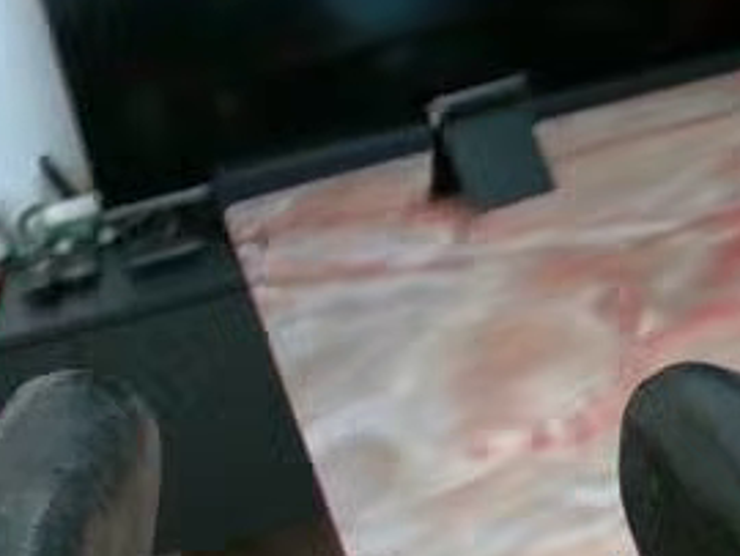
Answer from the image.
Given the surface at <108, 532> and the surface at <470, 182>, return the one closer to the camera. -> Pretty sure it's the surface at <108, 532>.
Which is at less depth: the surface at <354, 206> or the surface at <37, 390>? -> The nearer one is the surface at <37, 390>.
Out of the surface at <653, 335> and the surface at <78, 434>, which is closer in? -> The surface at <78, 434> sits closer.
